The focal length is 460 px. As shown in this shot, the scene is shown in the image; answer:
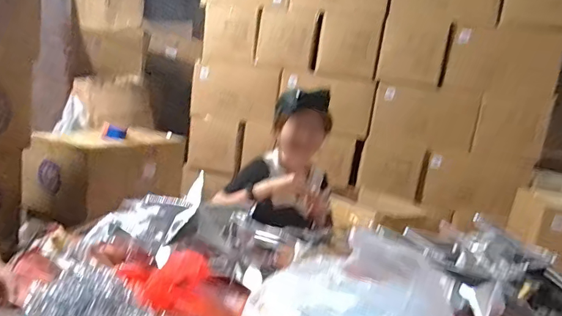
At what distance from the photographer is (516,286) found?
0.983 m

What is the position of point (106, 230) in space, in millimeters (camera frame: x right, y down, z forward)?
(-418, 173, 1045)

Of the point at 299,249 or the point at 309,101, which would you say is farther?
the point at 309,101

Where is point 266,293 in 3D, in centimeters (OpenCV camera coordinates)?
(-2.7, 25.0, 82.7)

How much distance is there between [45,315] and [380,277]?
0.616 m

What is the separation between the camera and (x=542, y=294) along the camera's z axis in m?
1.124

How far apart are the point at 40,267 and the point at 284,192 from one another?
78.0 cm

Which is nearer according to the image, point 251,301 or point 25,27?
point 251,301

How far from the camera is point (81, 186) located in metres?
2.474

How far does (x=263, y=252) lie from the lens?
46.91 inches

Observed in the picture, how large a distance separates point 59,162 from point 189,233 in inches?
67.77

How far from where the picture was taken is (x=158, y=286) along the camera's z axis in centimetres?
88.6

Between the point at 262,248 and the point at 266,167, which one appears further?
the point at 266,167

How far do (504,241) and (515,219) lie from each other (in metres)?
1.565

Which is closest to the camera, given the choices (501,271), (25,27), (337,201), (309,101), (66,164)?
(501,271)

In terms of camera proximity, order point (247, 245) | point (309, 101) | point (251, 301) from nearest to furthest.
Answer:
point (251, 301) → point (247, 245) → point (309, 101)

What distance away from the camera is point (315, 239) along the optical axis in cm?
126.2

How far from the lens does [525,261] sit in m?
0.983

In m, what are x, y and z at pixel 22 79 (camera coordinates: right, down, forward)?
(-1.186, -0.360, 1.998)

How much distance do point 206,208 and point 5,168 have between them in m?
1.473

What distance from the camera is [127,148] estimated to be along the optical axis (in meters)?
2.672

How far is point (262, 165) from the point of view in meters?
1.505

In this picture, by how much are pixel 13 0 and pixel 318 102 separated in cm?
142.3
